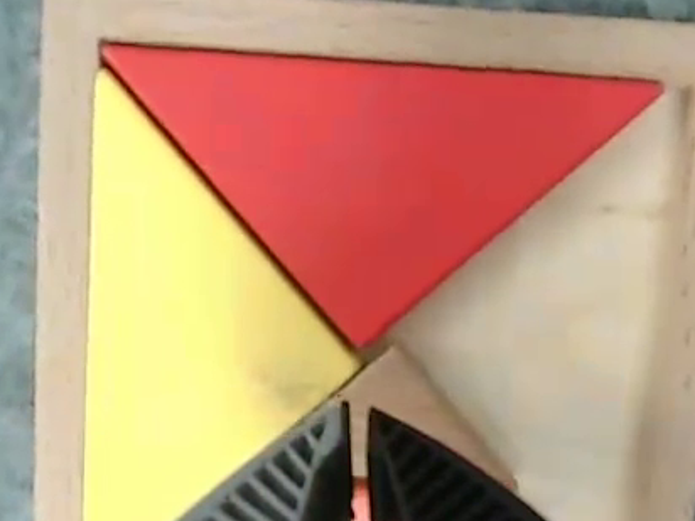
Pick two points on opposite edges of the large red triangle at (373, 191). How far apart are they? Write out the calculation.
True span ~ 4.9 cm
Endpoints: (363, 346), (382, 62)
Span in the image = sqrt((382 - 363)**2 + (346 - 62)**2) = 285 px
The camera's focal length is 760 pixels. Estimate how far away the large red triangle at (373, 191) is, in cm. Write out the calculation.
Depth = focal length * true span / span in the image = 760 * 4.9 / 285 = 13.1 cm
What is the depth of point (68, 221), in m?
0.136
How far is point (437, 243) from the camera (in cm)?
13.3
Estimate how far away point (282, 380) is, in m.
0.137
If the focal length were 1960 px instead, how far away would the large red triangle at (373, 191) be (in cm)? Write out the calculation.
Depth = focal length * true span / span in the image = 1960 * 4.9 / 285 = 33.7 cm
